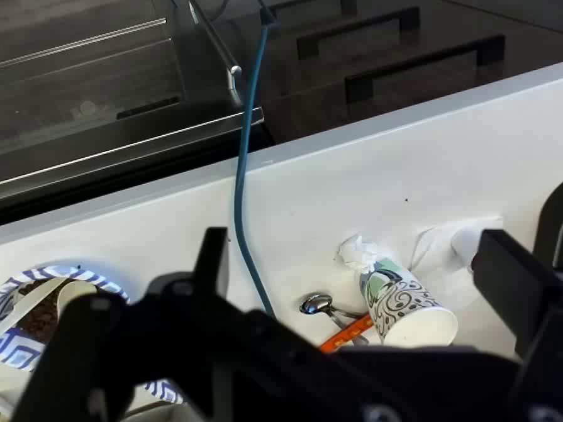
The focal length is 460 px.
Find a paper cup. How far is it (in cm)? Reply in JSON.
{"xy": [413, 322], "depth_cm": 48.3}
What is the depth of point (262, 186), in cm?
48.7
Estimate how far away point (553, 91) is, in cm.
50.7
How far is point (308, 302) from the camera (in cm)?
58.1
